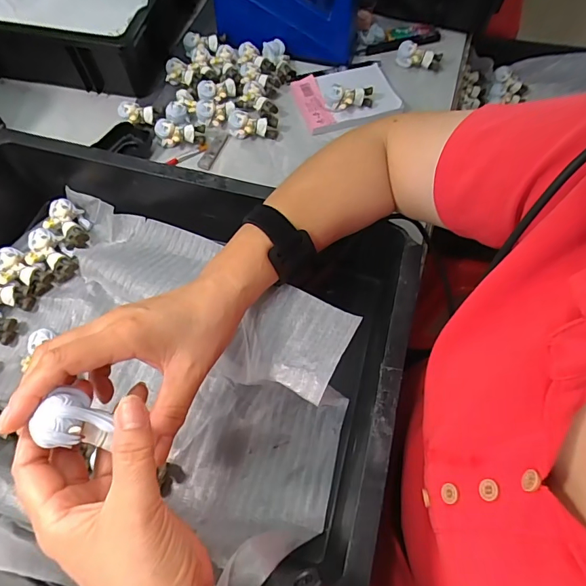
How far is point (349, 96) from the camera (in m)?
0.53
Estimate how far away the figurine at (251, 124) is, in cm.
54.4
